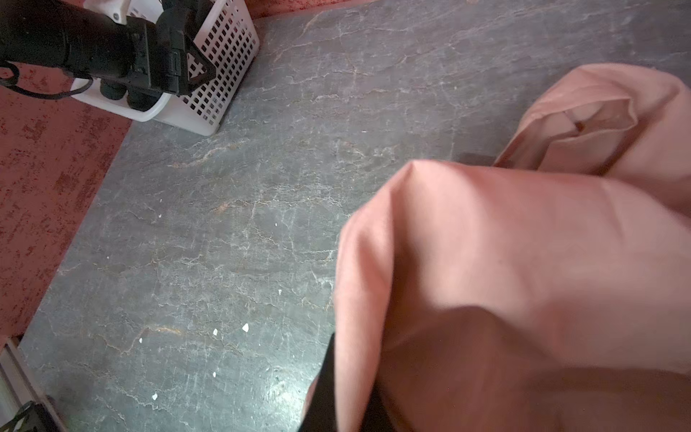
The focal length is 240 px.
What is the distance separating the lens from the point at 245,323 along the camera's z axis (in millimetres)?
295

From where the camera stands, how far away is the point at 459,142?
0.850 feet

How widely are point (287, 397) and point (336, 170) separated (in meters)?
0.241

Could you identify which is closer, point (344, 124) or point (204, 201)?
point (344, 124)

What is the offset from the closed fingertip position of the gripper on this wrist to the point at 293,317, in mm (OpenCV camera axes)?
(-53, 63, 180)

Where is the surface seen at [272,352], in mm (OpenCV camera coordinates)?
(-77, 150, 272)

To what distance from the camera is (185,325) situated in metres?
0.330

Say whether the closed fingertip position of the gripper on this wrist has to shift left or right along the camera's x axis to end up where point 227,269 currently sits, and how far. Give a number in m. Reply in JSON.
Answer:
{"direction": "left", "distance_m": 0.154}

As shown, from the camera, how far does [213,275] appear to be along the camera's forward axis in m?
0.337

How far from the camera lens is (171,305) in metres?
0.351

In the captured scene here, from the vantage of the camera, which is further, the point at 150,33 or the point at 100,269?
the point at 100,269

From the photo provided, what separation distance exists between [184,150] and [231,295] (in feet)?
0.947

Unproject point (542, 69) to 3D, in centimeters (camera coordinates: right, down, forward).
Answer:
(20.6, -13.4, 24.8)

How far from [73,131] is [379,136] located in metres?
0.669

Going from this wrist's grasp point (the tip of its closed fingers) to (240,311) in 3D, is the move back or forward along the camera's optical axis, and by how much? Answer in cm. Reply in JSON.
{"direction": "forward", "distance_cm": 20.9}

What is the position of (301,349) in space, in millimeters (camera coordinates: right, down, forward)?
(-43, 141, 260)

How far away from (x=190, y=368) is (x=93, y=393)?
196mm

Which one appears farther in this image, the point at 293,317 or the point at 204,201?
the point at 204,201

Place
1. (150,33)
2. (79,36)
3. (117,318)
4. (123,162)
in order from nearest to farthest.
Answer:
(79,36), (150,33), (117,318), (123,162)

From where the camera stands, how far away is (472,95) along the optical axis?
26.9cm

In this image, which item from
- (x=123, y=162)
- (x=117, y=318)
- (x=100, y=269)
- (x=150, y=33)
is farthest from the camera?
(x=123, y=162)

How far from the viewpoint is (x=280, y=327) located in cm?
27.7

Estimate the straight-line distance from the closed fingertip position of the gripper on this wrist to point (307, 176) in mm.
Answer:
252

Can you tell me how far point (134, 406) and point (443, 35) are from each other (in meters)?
0.608

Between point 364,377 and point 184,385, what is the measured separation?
349 millimetres

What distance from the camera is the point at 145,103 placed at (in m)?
0.351

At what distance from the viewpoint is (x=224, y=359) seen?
0.292m
